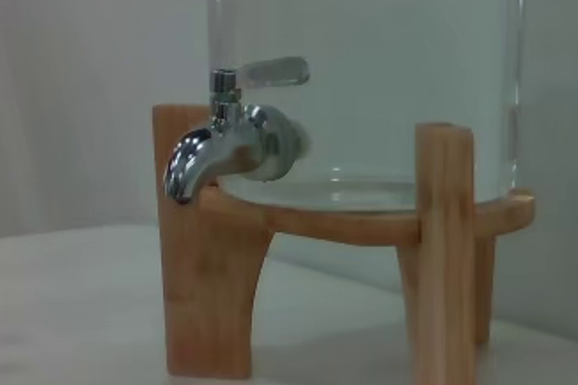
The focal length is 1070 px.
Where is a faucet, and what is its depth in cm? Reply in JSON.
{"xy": [252, 141], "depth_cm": 46.5}
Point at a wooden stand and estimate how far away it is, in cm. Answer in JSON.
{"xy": [217, 238], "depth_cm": 54.7}
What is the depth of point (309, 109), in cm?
47.4
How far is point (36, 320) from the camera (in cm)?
67.7
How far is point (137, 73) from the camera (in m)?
0.959
